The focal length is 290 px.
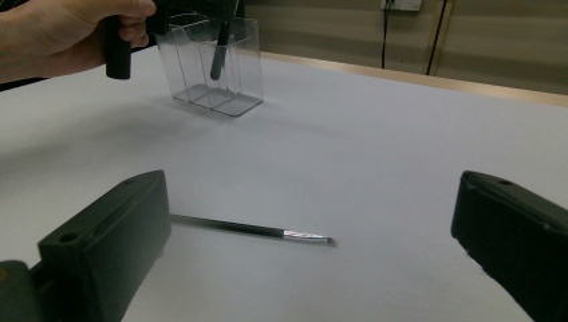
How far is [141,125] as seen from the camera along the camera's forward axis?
35.1cm

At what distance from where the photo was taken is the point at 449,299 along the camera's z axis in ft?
0.536

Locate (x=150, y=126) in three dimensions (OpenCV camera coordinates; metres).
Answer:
(-0.159, -0.040, 0.348)

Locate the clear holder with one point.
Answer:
(216, 69)

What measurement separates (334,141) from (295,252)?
142mm

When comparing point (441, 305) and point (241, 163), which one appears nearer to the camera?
point (441, 305)

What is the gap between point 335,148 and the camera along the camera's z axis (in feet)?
0.958

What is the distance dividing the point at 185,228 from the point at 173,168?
82 millimetres

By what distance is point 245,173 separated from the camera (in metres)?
0.266

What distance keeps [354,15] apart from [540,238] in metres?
1.571

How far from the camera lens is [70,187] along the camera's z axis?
261 millimetres

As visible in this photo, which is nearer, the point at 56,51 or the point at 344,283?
the point at 344,283

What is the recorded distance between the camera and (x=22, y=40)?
23.1cm

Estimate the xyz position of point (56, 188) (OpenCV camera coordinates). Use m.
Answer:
(-0.205, 0.025, 0.261)

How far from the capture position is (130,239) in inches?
2.58

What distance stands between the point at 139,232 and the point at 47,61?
0.906ft

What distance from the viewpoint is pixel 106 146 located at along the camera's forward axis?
315 millimetres

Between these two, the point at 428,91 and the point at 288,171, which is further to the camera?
the point at 428,91
